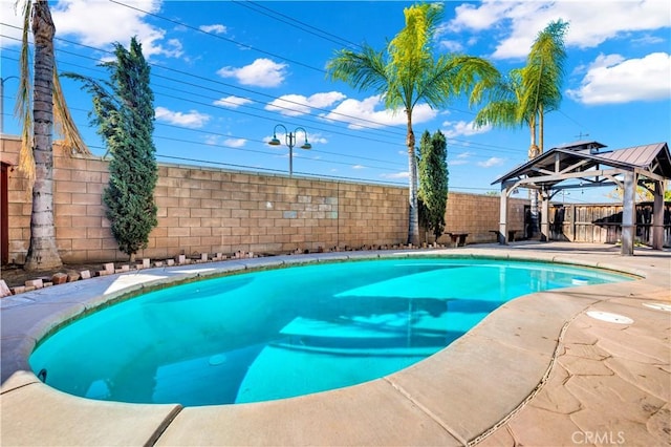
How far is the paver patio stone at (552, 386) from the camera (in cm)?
153.1
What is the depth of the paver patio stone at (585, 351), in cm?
210.5
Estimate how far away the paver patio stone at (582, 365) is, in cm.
189.2
